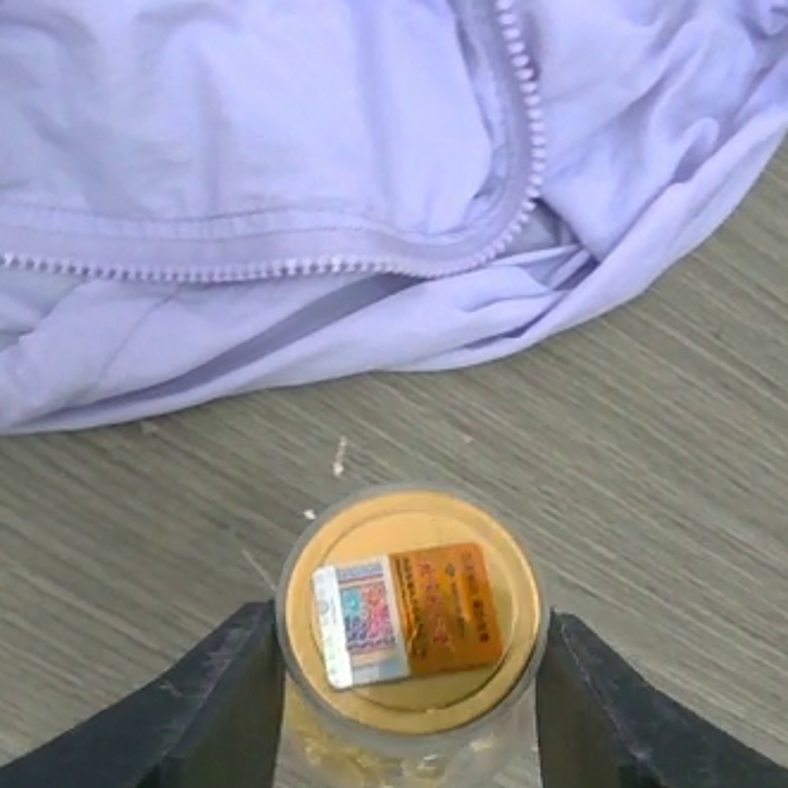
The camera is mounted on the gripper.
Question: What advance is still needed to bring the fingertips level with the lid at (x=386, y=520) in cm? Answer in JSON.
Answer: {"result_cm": 0.7}

